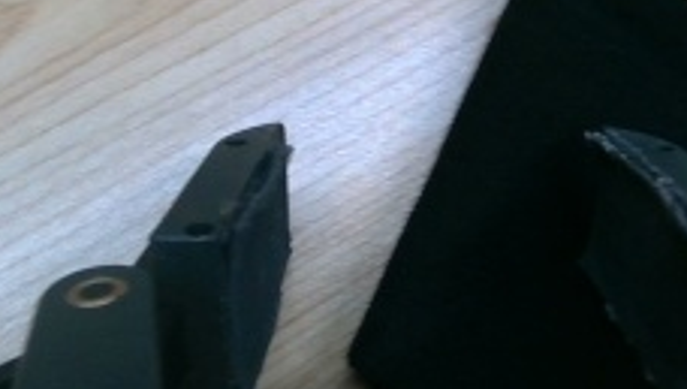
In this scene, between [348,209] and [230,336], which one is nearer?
[230,336]

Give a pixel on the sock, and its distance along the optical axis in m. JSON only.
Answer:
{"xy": [670, 61], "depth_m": 0.115}

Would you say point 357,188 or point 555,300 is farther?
point 357,188

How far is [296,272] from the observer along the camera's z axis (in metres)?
0.109

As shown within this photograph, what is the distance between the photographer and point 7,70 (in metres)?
0.115

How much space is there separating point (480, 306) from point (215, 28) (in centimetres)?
7.0

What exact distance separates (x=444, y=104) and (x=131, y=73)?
0.057 m

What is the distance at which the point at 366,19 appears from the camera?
0.127 meters

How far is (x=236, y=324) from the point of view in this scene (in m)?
0.072

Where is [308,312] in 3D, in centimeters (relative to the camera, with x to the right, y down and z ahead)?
(-0.5, 1.8, 10.7)

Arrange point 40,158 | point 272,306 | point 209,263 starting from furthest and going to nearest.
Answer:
point 40,158
point 272,306
point 209,263

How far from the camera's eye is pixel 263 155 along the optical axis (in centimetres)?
8.7

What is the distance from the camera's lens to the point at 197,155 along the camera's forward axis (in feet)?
0.373

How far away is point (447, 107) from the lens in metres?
0.119

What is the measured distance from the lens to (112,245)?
107 mm

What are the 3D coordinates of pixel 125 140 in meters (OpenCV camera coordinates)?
(-0.037, -0.009, 0.113)

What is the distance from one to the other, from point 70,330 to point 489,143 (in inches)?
2.60

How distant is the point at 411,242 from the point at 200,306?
38 millimetres
